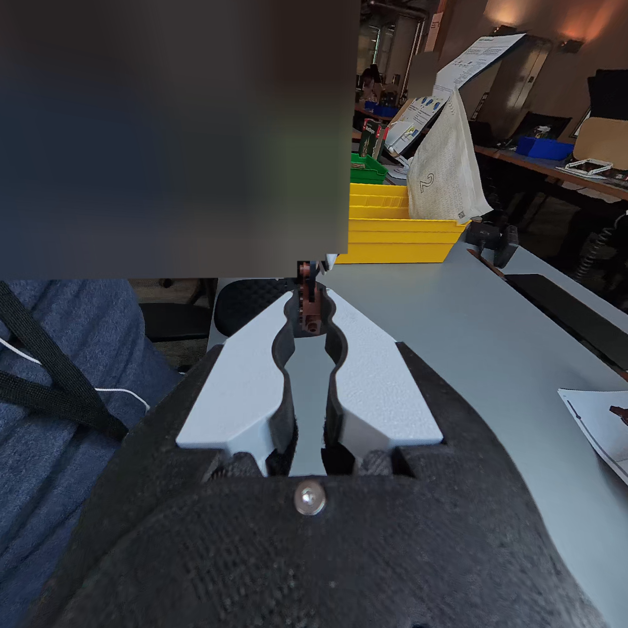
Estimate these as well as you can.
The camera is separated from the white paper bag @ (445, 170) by 52.7cm.
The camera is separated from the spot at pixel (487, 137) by 203.6cm.
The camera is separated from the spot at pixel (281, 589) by 4.0cm.
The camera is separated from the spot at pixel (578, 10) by 478.6cm.
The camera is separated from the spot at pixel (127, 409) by 22.7cm.
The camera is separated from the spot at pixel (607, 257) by 199.2cm.
